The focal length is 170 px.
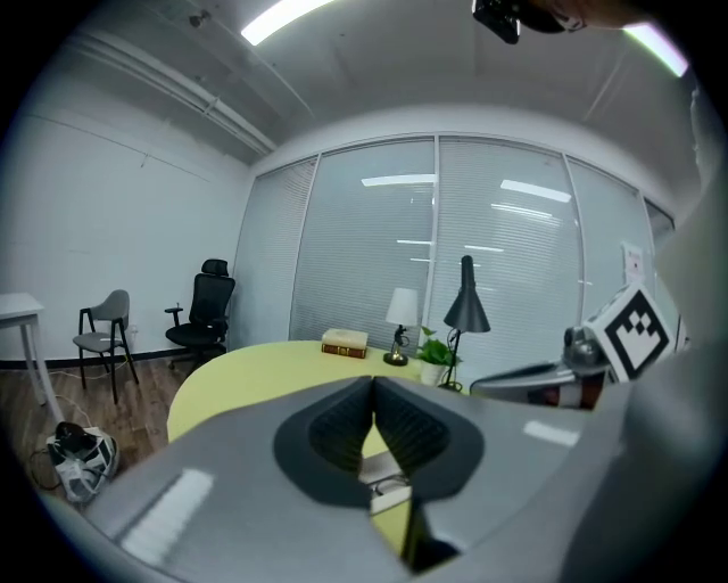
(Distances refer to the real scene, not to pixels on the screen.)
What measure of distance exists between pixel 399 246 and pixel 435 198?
0.420 m

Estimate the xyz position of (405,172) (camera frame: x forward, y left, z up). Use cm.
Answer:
(113.4, -29.7, 90.1)

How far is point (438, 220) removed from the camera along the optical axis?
1.041 metres

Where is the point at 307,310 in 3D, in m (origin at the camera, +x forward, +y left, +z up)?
(1.350, 0.477, -0.156)

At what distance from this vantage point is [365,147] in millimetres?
1269

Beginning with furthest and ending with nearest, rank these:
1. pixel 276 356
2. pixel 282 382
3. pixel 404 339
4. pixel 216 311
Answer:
pixel 216 311 > pixel 404 339 > pixel 276 356 > pixel 282 382

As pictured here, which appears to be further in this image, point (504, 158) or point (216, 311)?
point (216, 311)

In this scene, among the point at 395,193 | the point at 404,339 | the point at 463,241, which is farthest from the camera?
the point at 395,193

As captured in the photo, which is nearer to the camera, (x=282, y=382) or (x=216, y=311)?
(x=282, y=382)

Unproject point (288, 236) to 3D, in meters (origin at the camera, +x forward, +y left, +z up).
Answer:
(1.483, 0.728, 0.514)

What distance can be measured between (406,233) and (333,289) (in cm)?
66.0

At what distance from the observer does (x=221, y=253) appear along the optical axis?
1.700 metres

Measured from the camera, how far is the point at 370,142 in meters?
1.240

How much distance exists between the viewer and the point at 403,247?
1.114m

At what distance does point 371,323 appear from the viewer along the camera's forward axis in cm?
115.7

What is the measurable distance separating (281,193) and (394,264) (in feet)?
4.820

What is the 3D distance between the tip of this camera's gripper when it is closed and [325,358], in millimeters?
733

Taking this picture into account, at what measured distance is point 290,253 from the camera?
4.776 feet

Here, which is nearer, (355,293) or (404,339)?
(404,339)

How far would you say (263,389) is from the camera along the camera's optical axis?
42.6 cm

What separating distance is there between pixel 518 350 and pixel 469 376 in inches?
13.83

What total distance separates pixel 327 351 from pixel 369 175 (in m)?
1.321

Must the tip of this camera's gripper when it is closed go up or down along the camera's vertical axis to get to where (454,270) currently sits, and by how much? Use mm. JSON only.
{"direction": "up", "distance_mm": 183}

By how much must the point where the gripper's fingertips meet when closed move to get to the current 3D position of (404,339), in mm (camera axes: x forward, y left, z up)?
(720, -182, -191)

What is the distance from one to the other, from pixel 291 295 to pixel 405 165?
4.636 ft

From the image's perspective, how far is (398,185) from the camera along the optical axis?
3.764ft

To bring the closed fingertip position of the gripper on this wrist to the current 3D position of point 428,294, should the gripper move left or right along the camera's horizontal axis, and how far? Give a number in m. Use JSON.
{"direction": "right", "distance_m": 0.377}
